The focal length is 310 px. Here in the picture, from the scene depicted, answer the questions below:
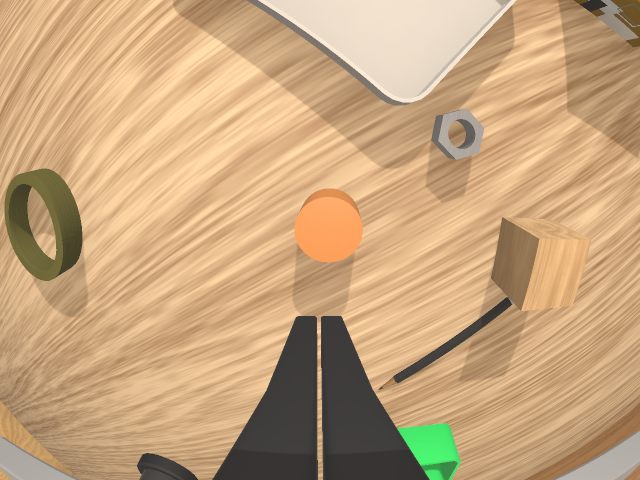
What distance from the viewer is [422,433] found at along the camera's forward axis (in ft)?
0.765

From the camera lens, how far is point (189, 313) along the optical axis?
0.211 m

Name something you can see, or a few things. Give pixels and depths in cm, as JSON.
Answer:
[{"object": "block", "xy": [539, 262], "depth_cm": 13.7}, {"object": "pencil", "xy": [450, 343], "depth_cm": 20.1}, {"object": "cylinder", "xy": [328, 226], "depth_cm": 15.6}, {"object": "nut", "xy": [470, 130], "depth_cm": 15.2}]

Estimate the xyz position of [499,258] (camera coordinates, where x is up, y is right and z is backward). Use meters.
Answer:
(-0.012, 0.118, -0.178)

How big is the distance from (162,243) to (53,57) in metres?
0.188

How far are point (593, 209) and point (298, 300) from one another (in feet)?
0.765

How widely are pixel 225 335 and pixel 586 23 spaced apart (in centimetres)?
36.2

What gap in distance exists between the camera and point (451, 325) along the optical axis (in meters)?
0.203

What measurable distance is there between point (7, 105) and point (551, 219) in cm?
47.0

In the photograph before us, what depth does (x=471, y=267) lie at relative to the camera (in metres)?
0.187

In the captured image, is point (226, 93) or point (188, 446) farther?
point (188, 446)

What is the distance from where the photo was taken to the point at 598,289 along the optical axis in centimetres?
18.8

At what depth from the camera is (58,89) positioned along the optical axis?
0.158 m

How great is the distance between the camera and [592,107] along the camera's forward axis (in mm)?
143

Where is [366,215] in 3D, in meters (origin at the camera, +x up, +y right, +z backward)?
(0.015, 0.028, -0.180)

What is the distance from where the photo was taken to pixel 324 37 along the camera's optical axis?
5.68 inches

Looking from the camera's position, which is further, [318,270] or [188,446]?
[188,446]
